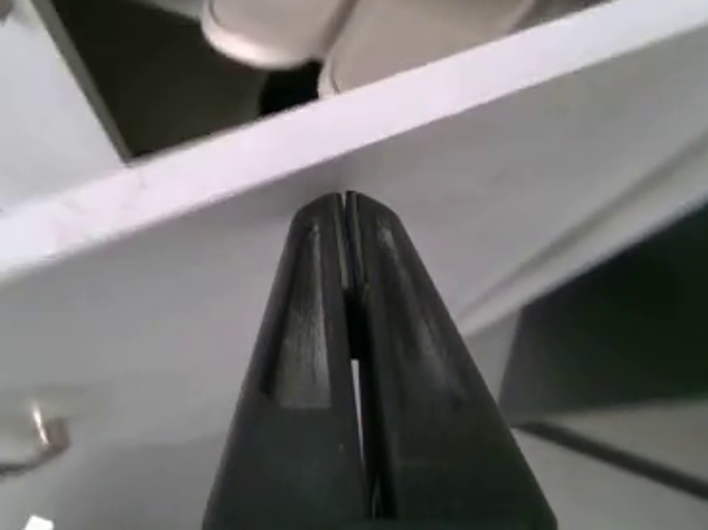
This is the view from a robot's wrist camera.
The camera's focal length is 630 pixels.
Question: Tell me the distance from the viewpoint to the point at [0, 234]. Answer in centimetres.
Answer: 13.2cm

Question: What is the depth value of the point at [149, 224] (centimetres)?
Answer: 13.8cm

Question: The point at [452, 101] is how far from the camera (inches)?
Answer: 5.8in

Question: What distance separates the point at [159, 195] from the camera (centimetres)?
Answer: 13.8cm

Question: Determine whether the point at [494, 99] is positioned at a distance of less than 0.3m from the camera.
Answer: Yes

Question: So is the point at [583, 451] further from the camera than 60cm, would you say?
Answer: Yes

